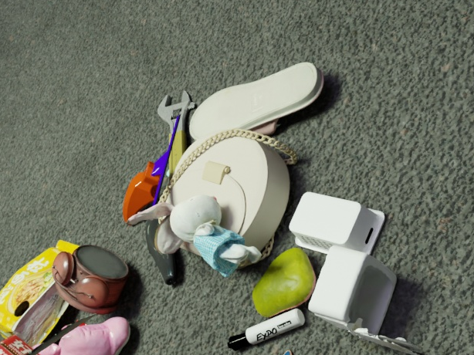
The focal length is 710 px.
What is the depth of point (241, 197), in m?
1.096
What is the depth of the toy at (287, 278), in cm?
102.9
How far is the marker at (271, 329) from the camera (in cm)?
103.2
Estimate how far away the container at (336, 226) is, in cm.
101.8
